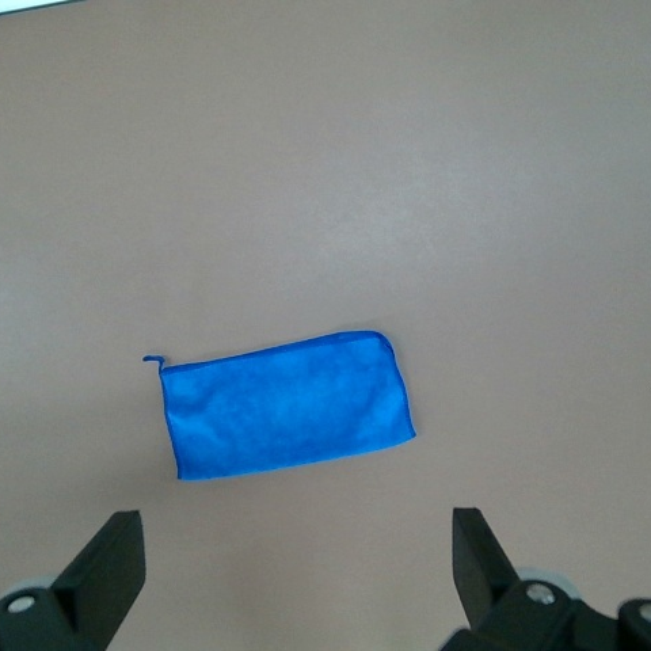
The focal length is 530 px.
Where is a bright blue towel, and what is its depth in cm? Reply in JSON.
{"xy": [288, 406], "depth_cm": 64.9}
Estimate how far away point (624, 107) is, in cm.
62.3
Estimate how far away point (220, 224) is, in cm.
63.2
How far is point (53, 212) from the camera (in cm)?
63.0
